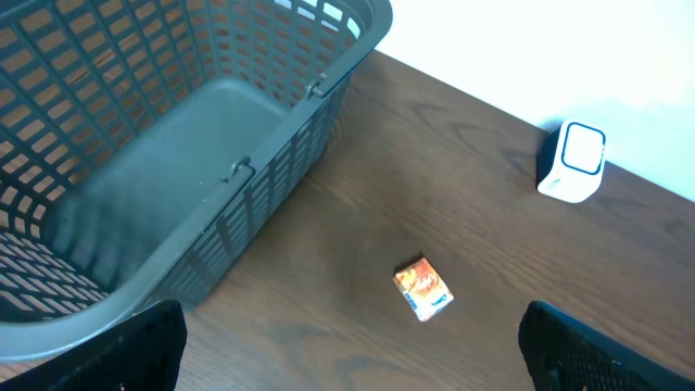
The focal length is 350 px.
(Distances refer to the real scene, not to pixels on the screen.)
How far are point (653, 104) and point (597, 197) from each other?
0.175 meters

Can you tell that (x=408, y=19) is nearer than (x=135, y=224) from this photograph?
No

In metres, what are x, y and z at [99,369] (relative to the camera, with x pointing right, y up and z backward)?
(-0.048, -0.033, -0.066)

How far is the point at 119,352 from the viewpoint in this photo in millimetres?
72

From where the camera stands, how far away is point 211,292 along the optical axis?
0.464 m

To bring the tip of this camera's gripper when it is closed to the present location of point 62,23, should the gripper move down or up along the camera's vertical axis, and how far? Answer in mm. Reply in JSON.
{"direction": "up", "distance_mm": 204}

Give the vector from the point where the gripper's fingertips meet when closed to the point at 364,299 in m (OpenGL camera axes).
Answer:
(0.020, -0.113, -0.403)

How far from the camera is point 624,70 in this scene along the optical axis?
55.7cm

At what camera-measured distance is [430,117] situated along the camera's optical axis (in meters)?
0.669

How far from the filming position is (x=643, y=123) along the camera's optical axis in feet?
2.000

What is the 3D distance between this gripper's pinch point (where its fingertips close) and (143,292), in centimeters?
15.9

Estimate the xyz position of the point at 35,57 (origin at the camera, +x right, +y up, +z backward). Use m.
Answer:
(-0.304, 0.133, -0.336)

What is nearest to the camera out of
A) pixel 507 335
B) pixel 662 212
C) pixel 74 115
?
pixel 74 115

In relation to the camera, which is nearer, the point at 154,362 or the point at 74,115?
the point at 154,362

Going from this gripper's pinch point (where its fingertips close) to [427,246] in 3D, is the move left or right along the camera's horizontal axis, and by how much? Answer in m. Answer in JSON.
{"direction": "right", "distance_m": 0.120}

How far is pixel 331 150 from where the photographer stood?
59.9 cm

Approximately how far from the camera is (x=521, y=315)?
528 millimetres

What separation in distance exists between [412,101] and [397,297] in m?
0.373

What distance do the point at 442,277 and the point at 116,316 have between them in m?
0.436

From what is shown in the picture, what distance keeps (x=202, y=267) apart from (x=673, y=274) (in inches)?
29.74

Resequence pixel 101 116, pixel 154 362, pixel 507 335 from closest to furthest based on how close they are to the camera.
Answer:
pixel 154 362, pixel 101 116, pixel 507 335

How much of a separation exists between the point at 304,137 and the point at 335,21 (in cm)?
15.4

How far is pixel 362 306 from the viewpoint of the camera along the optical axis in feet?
1.617

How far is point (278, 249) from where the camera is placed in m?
0.508

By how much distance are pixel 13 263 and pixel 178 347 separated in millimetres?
325

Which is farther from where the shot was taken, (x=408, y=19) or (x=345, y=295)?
(x=408, y=19)

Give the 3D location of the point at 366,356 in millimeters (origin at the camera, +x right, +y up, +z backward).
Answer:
(21, -213, -465)
